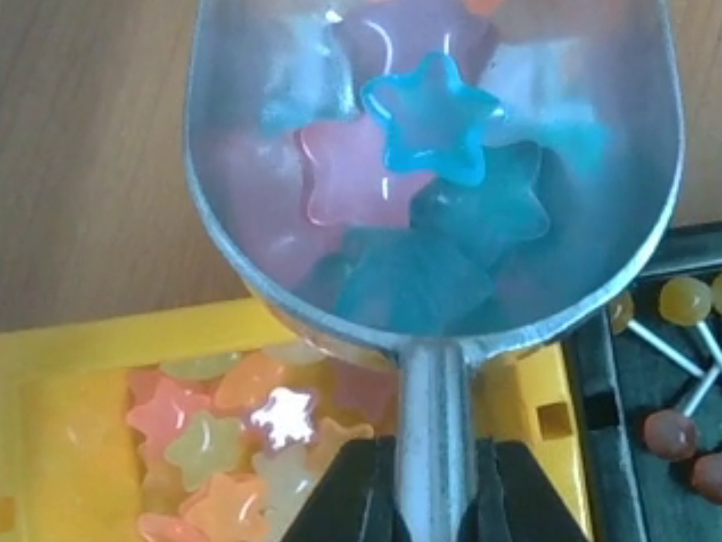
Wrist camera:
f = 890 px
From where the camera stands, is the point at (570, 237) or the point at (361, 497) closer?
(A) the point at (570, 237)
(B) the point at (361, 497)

B

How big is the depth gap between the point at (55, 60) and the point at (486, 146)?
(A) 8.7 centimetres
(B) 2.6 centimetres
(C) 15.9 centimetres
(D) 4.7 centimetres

C

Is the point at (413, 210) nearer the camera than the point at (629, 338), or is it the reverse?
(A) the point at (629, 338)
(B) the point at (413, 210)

B

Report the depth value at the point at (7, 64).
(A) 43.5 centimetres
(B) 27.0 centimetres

B

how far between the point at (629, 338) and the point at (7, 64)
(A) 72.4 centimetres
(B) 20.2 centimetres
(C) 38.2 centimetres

B

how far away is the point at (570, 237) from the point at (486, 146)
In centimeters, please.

1.7 centimetres.

